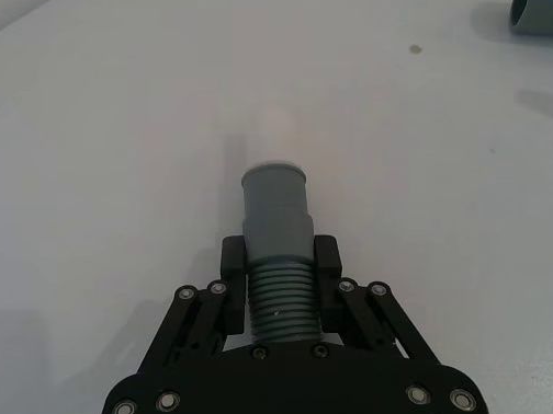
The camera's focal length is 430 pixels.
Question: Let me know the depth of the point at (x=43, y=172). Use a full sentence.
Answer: The depth of the point at (x=43, y=172) is 189 millimetres.

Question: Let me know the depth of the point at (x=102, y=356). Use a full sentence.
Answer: The depth of the point at (x=102, y=356) is 157 millimetres.

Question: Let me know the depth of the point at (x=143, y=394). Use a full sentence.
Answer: The depth of the point at (x=143, y=394) is 101 millimetres.

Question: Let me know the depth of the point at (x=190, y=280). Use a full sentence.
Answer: The depth of the point at (x=190, y=280) is 170 millimetres.

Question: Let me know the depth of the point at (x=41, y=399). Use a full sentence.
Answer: The depth of the point at (x=41, y=399) is 149 millimetres.

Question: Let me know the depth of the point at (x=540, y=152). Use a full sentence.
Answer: The depth of the point at (x=540, y=152) is 189 millimetres.

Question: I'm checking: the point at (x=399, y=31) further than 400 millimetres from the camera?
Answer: Nope.

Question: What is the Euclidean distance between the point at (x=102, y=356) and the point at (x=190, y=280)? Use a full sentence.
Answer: As the crow flies, the point at (x=102, y=356) to the point at (x=190, y=280) is 42 millimetres.

